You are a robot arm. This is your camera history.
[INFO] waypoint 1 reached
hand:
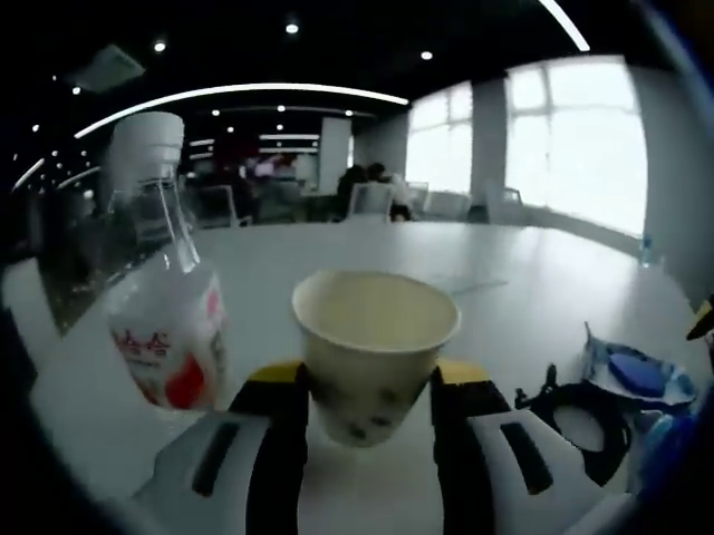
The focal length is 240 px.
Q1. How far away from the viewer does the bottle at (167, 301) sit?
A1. 5.8 cm

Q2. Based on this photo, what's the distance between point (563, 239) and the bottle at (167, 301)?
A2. 156.4 cm

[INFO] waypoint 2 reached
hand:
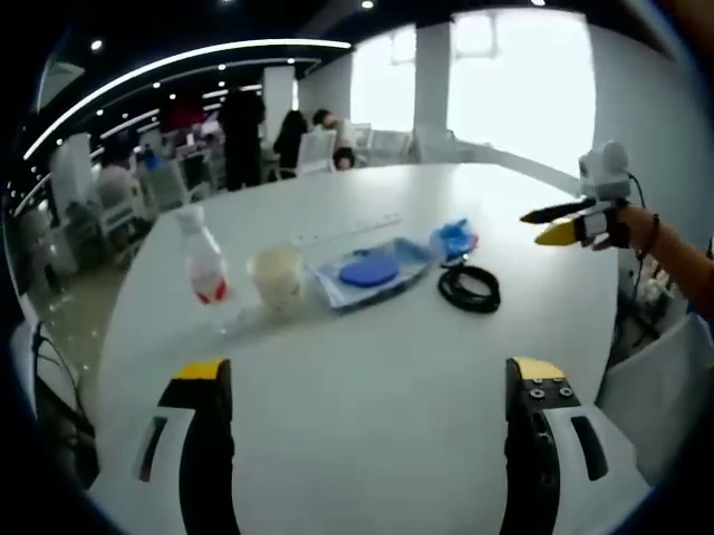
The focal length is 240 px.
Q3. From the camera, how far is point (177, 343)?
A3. 24.8 cm

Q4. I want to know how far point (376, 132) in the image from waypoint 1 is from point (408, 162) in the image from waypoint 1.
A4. 168.3 cm

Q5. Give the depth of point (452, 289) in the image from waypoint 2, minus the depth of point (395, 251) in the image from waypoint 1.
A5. -17.2 cm

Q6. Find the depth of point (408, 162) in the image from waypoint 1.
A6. 413.1 cm

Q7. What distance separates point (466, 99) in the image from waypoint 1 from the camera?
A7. 257.9 cm

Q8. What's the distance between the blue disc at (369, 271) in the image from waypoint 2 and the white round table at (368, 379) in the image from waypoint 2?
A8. 18.7 cm

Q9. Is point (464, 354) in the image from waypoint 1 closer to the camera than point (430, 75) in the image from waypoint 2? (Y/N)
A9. Y

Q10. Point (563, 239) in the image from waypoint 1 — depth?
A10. 102.5 cm

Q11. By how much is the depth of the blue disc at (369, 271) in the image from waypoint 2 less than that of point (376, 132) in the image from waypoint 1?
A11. 472.1 cm

